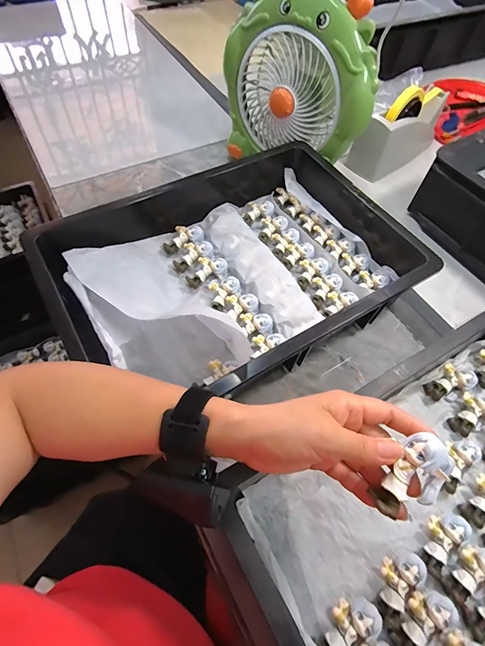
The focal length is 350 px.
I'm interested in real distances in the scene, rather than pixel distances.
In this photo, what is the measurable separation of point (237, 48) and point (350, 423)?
54.8cm

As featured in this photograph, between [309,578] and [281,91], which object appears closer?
[309,578]

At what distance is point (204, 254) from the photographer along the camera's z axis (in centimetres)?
50.6

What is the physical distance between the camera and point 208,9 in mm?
1045

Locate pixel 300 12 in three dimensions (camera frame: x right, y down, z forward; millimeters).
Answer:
(73, -391, 435)

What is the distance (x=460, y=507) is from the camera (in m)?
0.370

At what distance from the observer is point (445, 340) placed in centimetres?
37.3

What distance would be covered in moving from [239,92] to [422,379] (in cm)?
51.1

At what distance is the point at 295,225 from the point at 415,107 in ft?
1.074

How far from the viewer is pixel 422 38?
770 mm

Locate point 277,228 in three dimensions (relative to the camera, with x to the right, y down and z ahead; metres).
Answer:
(0.055, -0.148, 0.539)

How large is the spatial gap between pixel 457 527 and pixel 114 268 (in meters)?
0.493

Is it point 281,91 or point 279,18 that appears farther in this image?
point 281,91

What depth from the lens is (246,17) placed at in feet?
1.569

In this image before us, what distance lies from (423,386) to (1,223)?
1.764 m

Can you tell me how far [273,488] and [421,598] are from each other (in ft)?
0.526

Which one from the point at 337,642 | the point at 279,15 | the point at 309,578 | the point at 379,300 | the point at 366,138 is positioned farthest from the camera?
the point at 366,138

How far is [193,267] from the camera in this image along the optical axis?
0.509m

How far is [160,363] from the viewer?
0.425 m

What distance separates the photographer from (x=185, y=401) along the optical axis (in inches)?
10.25

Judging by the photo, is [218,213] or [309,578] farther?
[218,213]

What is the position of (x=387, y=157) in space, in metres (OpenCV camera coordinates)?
(0.260, -0.298, 0.621)

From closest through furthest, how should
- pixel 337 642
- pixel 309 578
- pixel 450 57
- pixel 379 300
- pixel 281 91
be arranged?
pixel 337 642, pixel 309 578, pixel 379 300, pixel 281 91, pixel 450 57
